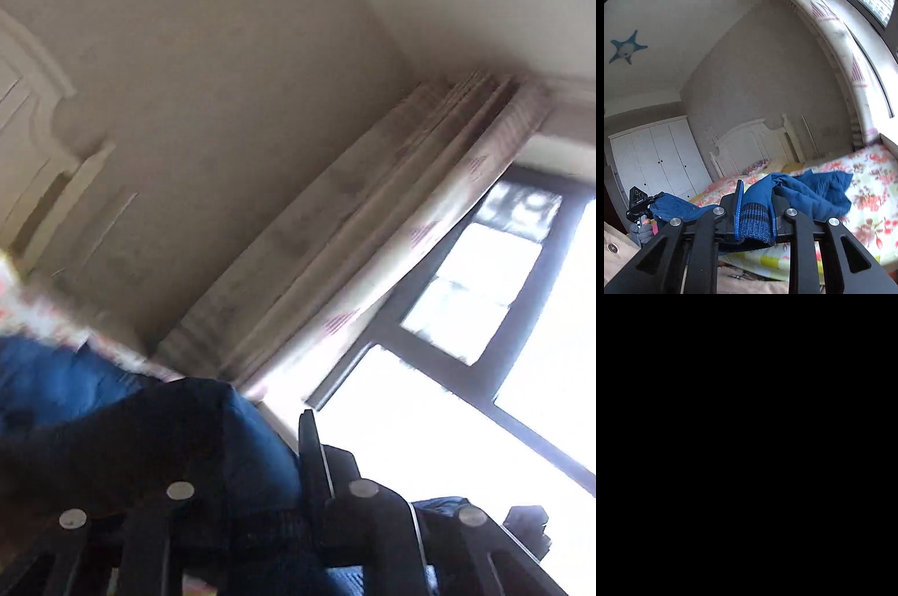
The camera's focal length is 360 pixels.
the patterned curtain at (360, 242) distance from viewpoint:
113.8 cm
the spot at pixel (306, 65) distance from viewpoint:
145.7 cm
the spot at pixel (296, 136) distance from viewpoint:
155.3 cm
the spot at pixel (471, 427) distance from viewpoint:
111.1 cm
